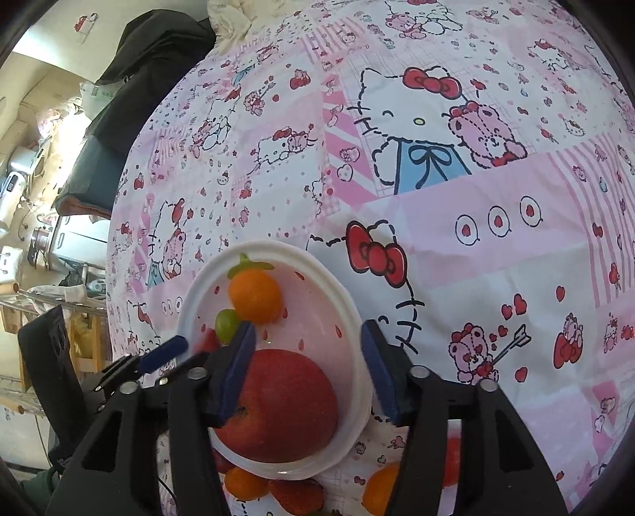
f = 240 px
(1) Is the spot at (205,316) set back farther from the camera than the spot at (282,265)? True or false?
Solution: true
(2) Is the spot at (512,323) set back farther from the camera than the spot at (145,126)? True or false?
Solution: false
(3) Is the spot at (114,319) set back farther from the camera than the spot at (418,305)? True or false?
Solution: true
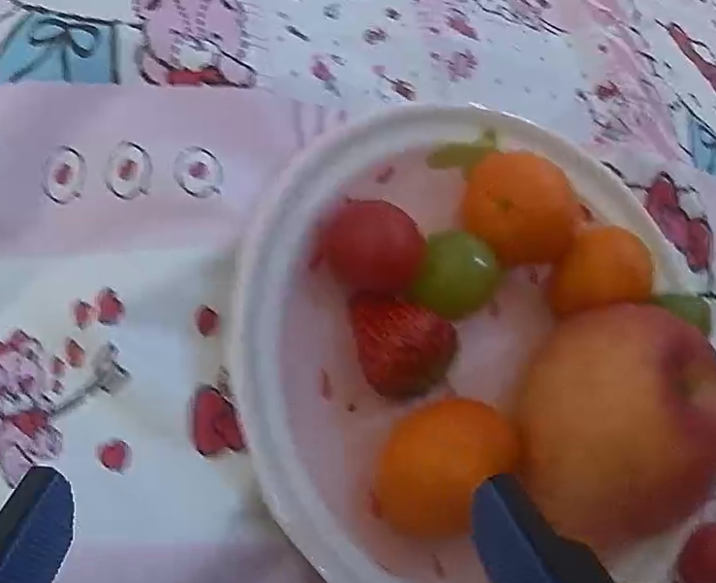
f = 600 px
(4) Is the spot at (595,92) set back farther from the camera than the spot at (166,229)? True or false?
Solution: true
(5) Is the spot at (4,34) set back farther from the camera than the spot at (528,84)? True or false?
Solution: false
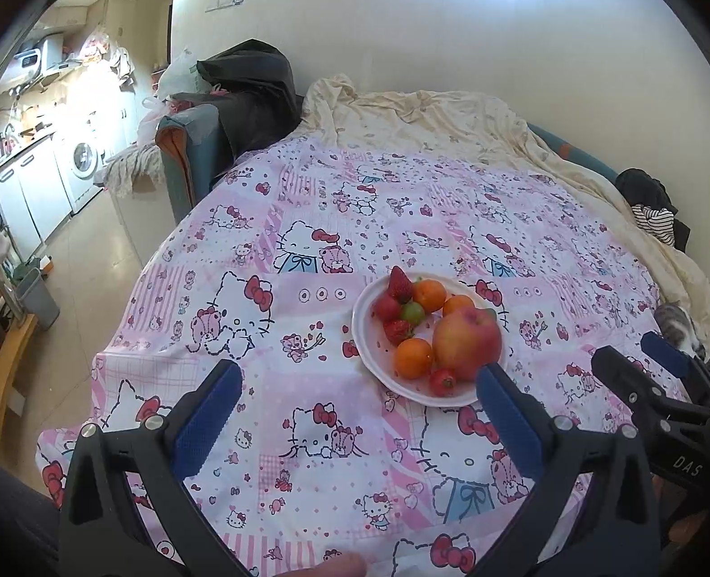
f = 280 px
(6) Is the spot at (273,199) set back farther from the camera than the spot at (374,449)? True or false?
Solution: true
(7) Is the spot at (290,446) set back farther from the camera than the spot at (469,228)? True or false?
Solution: false
